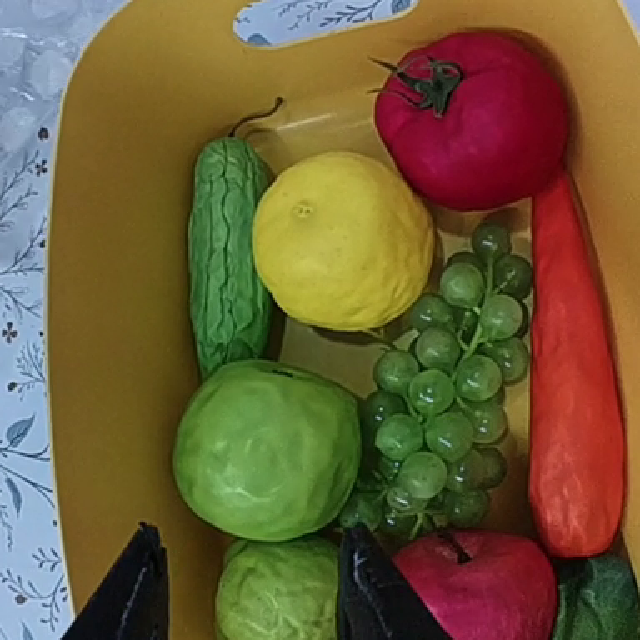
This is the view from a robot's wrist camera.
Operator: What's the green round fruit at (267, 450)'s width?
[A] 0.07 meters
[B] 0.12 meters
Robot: A
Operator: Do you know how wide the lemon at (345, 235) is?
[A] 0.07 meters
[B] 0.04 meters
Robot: A
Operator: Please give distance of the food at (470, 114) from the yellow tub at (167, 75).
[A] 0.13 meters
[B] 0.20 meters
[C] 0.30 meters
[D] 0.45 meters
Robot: A
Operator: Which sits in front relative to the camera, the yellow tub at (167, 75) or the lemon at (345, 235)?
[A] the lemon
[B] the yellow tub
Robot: A
